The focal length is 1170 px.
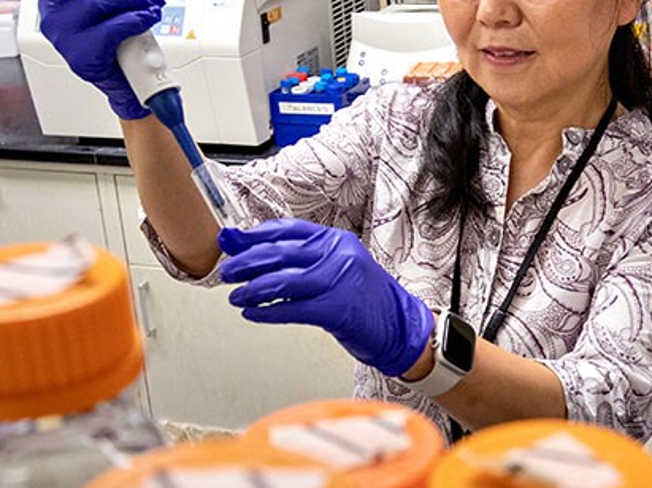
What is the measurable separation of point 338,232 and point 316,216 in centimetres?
54

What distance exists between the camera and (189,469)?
0.44 m

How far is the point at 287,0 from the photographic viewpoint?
2689 millimetres

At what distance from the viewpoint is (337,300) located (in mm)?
1124

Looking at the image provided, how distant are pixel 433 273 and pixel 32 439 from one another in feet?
3.47

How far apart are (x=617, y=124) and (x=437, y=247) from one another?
293mm

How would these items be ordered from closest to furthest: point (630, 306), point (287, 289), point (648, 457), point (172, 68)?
point (648, 457) < point (287, 289) < point (630, 306) < point (172, 68)

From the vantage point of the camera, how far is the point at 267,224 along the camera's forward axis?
1.19 m

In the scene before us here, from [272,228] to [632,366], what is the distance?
453 mm

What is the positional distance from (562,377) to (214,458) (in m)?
0.89

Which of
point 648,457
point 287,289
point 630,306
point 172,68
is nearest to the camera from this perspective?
point 648,457

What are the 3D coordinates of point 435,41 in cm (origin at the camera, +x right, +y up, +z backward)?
(25, 46, -266)

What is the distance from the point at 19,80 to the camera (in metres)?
3.34

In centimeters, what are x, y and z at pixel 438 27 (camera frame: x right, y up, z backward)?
(26, 50, -265)

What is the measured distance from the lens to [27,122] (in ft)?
9.70

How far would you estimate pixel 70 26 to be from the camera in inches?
56.5

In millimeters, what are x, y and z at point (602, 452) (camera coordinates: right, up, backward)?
(117, -89, -492)

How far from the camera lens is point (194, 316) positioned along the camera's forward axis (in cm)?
289

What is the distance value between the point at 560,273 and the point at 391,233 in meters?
0.25

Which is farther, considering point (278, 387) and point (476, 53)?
point (278, 387)

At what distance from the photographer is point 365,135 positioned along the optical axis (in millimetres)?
1689

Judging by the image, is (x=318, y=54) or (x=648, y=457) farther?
(x=318, y=54)

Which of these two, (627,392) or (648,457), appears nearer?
(648,457)
